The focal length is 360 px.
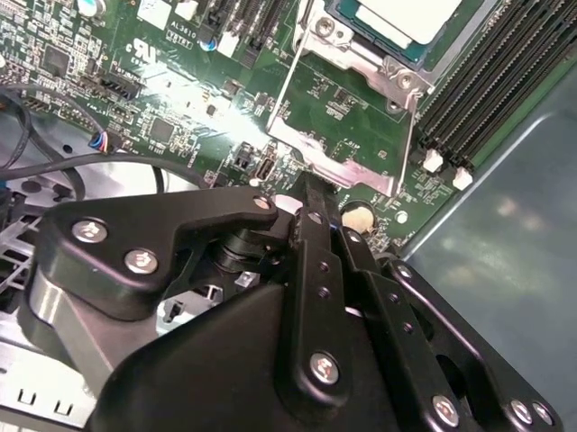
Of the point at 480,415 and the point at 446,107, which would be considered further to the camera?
the point at 446,107

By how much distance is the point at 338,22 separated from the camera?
0.531 ft

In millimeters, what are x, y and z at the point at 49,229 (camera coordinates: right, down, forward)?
(-44, 3, 65)

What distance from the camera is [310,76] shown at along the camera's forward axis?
0.591 ft

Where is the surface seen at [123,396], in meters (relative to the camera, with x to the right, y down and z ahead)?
(-0.023, 0.026, 0.050)

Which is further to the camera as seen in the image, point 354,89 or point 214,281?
point 354,89

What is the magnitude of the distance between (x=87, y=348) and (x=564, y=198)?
0.201 metres

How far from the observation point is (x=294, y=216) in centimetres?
12.7

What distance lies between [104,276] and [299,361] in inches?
1.48

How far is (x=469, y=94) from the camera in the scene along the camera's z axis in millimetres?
179

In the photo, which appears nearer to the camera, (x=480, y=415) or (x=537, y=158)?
(x=480, y=415)

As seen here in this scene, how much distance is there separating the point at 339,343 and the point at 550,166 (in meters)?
0.155

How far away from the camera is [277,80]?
181 mm

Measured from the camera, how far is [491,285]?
0.215 metres

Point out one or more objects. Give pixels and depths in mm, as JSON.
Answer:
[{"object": "grey case wall", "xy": [505, 271], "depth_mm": 210}]

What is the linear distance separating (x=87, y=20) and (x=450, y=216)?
0.219m

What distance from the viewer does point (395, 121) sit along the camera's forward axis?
191mm

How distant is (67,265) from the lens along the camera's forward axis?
64 millimetres
